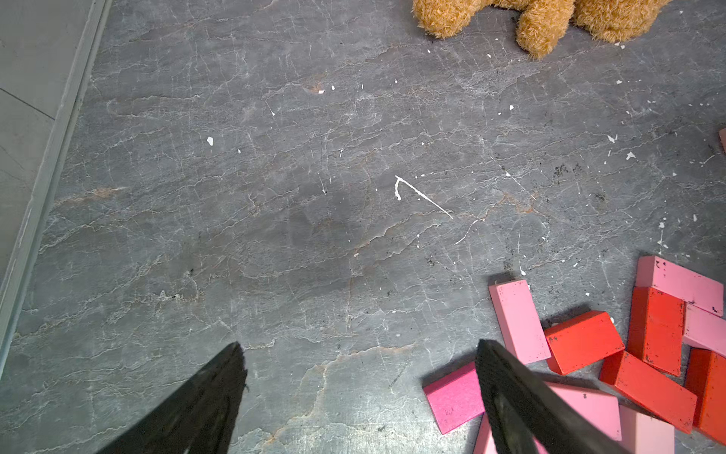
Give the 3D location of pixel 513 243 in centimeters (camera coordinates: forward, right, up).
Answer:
(24.0, 14.3, -2.3)

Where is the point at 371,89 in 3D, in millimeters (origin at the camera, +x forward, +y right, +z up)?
(284, 10, 134)

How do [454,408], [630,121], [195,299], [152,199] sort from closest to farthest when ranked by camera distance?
[454,408]
[195,299]
[152,199]
[630,121]

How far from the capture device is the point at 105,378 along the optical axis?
21.1 cm

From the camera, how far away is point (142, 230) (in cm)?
24.2

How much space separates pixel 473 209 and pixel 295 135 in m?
0.196

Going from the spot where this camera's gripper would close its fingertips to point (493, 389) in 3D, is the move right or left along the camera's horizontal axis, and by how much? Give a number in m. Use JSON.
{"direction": "right", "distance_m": 0.043}

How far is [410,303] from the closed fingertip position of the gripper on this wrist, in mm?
139

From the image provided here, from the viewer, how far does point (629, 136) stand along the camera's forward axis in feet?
0.888

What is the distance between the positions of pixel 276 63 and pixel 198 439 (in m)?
0.319

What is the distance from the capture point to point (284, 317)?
223mm

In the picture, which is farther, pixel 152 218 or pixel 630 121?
pixel 630 121

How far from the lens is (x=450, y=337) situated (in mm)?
219

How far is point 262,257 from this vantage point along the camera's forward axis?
236 millimetres

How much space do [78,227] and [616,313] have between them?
1.654 feet

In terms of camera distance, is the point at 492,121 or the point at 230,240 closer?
the point at 230,240

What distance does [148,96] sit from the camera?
0.281 meters

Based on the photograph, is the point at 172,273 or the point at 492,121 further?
the point at 492,121

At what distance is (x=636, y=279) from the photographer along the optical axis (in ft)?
0.763

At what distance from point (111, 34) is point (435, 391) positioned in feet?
1.641

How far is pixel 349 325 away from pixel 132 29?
1.349 feet

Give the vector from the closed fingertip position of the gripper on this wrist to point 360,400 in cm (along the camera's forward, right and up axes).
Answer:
(11.2, -0.2, -8.9)

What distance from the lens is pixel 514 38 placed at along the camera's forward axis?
30.3 cm

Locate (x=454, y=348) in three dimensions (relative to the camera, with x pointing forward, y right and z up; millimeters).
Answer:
(217, 79, -105)

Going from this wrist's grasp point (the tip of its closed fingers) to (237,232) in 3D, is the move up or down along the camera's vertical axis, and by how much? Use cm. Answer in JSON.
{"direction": "up", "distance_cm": 3.7}

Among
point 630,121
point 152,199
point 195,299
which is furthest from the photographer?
point 630,121

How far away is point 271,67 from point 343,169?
147 millimetres
